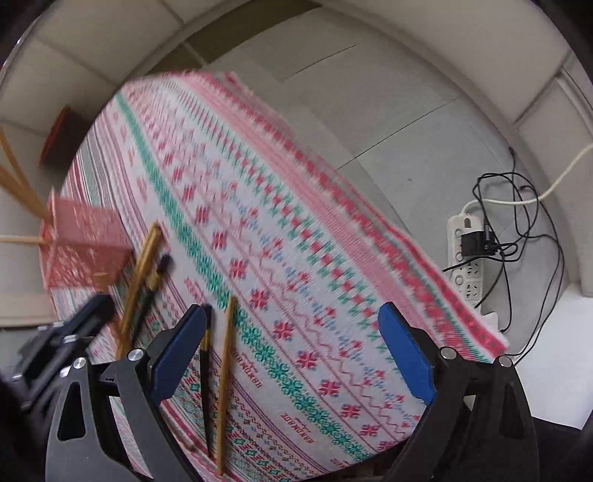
What's the z-distance of the point at x=311, y=116 from the camera? No need to be exact.
444 millimeters.
Find a power strip and give the pixel.
x=465, y=256
How far do you reckon the point at x=187, y=282 is from the point at x=179, y=230? No need to be exact.
47 millimeters.
